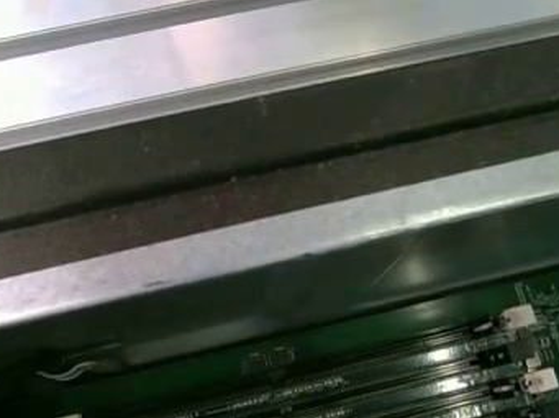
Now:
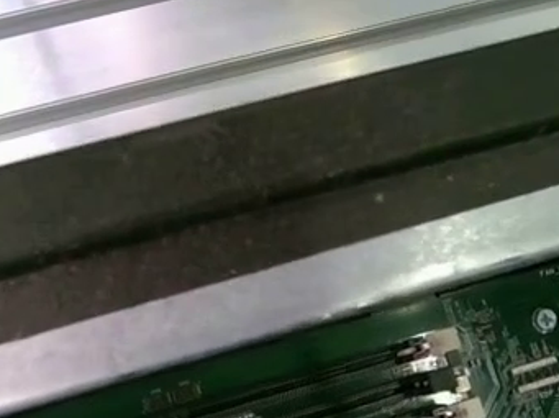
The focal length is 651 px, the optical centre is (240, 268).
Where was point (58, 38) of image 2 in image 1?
[161, 39]
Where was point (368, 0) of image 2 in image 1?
[443, 14]
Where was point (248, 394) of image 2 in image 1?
[338, 360]
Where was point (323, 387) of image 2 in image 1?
[406, 357]
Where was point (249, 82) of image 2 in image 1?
hidden
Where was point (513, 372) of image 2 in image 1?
out of view
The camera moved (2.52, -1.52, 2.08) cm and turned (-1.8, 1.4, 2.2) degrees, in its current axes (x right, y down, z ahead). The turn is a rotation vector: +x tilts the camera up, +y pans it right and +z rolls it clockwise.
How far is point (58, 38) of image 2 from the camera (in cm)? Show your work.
Match in image 1: (161, 39)
Lens distortion: small
With the camera's turn undone = (161, 39) rotated by (1.8, -1.4, -2.2) degrees = (135, 18)
Disparity in x = 135 - 58 = 77 px
Pixels from centre = 135 - 240 = -105 px
Depth = (focal length × move right - pixels from centre × move ahead) / disparity = (651 × 2.52 - (-105) × 2.08) / 77 = (1640.52 - (-218.4)) / 77 = 1858.92 / 77 = 24.1 cm
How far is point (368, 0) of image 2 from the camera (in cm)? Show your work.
Match in image 1: (443, 14)
Lens distortion: small
With the camera's turn undone = (443, 14) rotated by (1.8, -1.4, -2.2) degrees = (418, -15)
Disparity in x = 418 - 368 = 50 px
Pixels from centre = 418 - 240 = 178 px
Depth = (focal length × move right - pixels from centre × move ahead) / disparity = (651 × 2.52 - 178 × 2.08) / 50 = (1640.52 - 370.24) / 50 = 1270.28 / 50 = 25.4 cm
